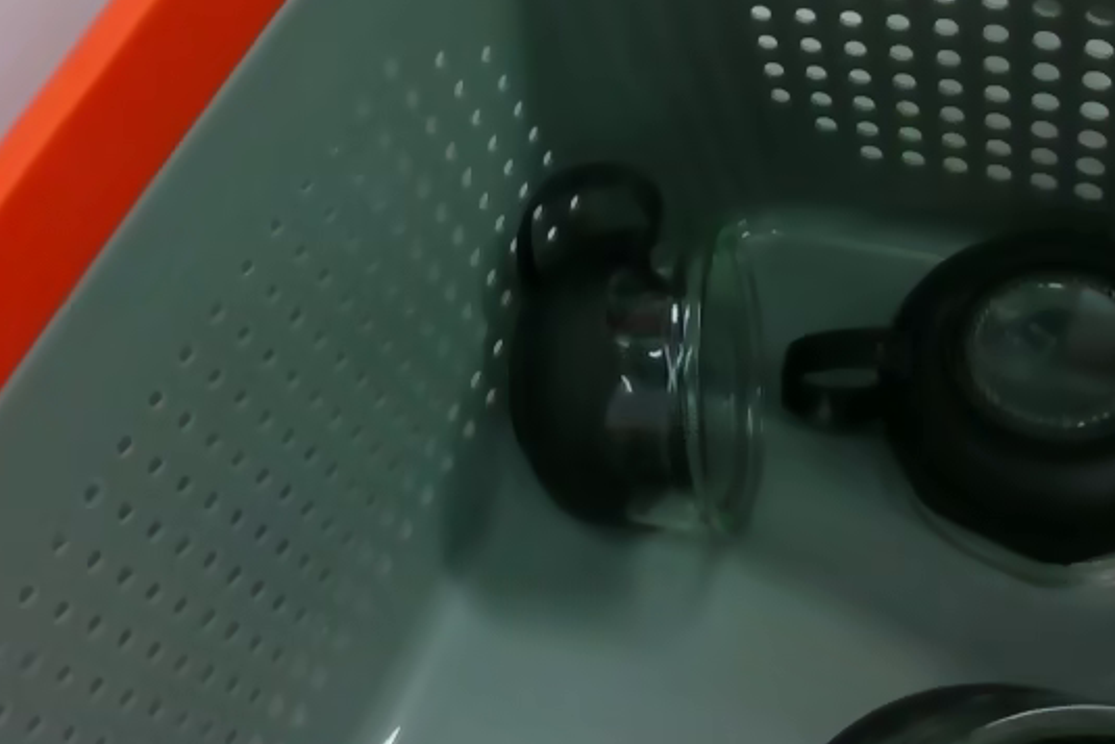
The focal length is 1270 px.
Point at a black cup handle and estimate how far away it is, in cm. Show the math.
Location: (815, 401)
Edges: (835, 332), (835, 426)
Span in the image = 426 - 332 = 94 px
True span ≈ 2.4 cm
Distance = focal length × true span / span in the image = 1270 × 2.4 / 94 = 32.4 cm
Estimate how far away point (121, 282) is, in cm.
22.1
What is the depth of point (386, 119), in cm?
26.1
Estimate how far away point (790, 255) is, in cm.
35.2
